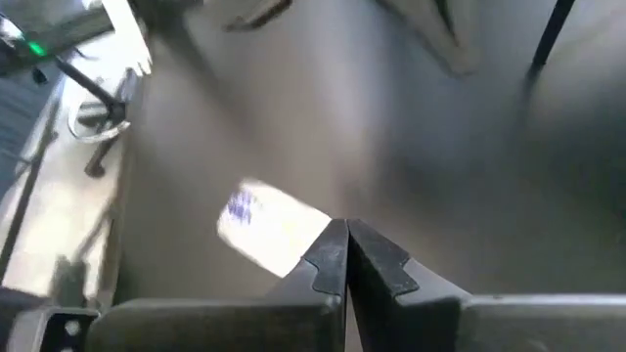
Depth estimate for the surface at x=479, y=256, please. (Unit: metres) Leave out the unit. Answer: 0.201
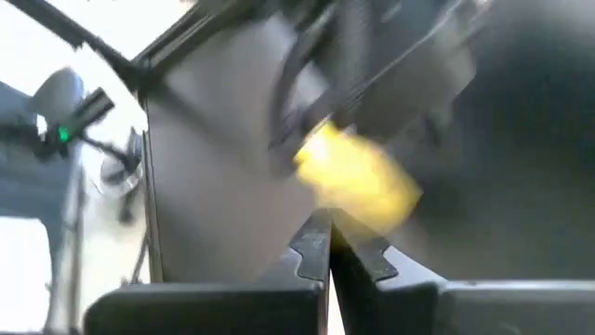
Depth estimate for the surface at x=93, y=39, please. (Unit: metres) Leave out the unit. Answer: 0.471
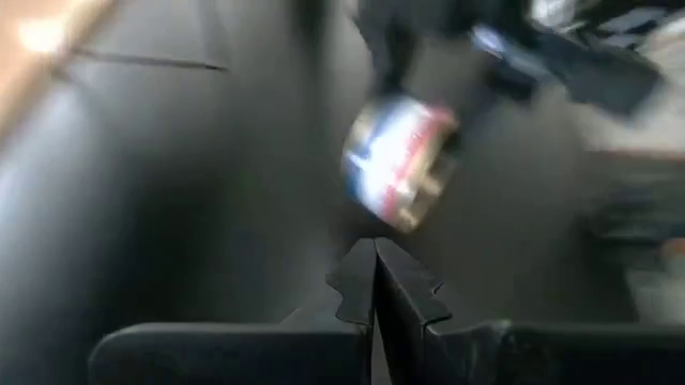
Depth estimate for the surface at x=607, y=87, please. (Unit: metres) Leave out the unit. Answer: 0.138
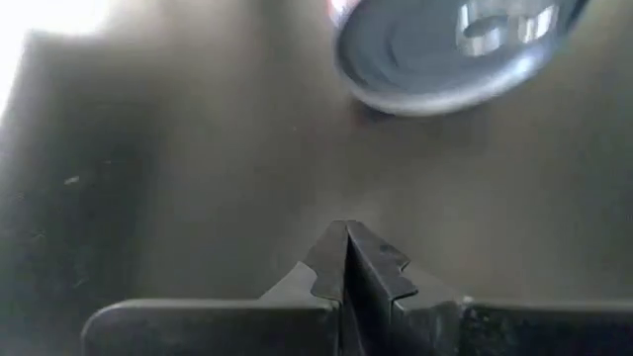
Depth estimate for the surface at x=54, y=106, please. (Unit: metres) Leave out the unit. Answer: 0.181
